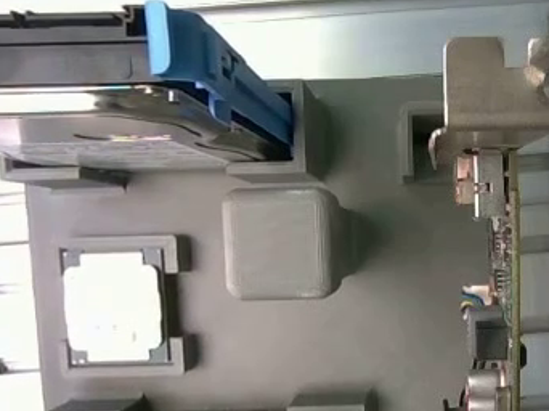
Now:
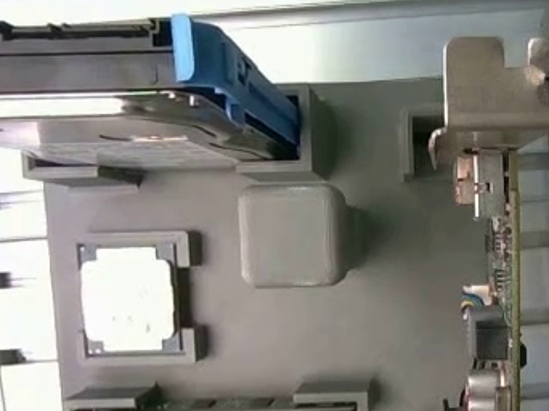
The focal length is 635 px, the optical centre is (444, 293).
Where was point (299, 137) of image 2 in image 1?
[292, 136]
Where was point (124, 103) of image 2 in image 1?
[97, 99]
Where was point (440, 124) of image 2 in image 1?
[440, 124]
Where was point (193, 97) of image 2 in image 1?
[172, 92]
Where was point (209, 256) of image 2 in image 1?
[199, 261]
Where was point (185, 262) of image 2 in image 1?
[173, 268]
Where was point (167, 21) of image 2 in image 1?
[142, 9]
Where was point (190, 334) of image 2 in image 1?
[178, 344]
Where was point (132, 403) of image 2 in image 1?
out of view
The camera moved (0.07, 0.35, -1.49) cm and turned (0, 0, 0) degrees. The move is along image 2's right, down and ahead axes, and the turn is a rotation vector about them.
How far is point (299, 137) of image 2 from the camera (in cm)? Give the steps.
Match in image 1: (292, 136)
Lens distortion: small
With the camera's turn undone = (292, 136) rotated by (0, 0, 0) degrees = (292, 136)
Parallax in x = 292 - 299 = -7 px, too small to triangulate
Depth by eye ≈ 27.6 cm
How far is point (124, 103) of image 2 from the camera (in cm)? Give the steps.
Match in image 1: (97, 99)
Lens distortion: small
With the camera's turn undone = (97, 99) rotated by (0, 0, 0) degrees = (97, 99)
Parallax in x = 97 - 124 = -27 px
Pixels from centre = 97 - 444 = -347 px
Depth = (focal length · move right - pixels from centre · move ahead) / parallax = (635 · 0.07 - (-347) · (-1.49)) / (-27) = (44.45 - 517.03) / (-27) = -472.58 / (-27) = 17.5 cm
